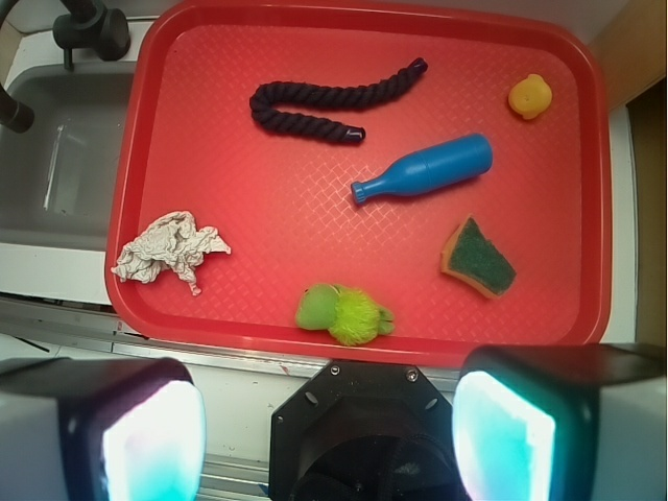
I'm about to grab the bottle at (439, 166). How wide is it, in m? 0.033
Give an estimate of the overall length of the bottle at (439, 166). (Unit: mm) 118
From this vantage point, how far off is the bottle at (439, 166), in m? 0.272
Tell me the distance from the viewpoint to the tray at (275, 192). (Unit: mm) 305
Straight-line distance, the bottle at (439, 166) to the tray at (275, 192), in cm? 14.0
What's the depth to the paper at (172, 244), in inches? 10.7
